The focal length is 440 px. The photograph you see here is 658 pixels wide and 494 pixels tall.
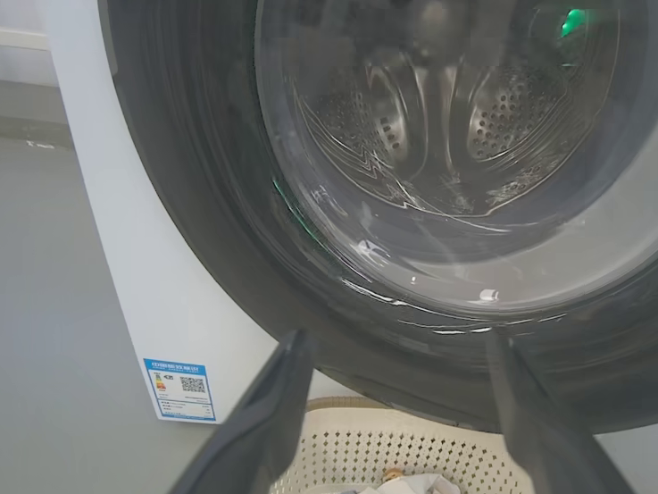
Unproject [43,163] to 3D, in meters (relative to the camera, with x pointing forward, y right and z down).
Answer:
(1.174, -0.662, -0.194)

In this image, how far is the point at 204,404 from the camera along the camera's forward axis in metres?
0.55

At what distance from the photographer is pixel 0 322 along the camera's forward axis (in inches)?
28.92

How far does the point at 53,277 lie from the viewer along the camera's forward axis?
83.0 centimetres

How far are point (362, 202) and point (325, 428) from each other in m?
0.26

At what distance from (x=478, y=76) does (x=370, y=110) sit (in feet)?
0.31

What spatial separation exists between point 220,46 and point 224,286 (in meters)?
0.19

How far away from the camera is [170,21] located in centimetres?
30.2

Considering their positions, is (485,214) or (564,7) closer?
(564,7)

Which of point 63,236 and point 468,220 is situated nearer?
point 468,220

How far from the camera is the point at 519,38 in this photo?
333 millimetres

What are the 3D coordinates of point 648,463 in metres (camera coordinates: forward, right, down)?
(0.550, 0.449, 0.309)

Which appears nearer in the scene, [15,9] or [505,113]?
[505,113]

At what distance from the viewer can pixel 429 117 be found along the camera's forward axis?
0.38 metres

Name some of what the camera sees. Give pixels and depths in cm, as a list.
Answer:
- washing machine (137, 247): 43.8 cm

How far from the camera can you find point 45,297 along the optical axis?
0.79 meters

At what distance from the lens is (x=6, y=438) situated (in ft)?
1.90

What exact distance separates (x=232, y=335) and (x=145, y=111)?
0.24 meters
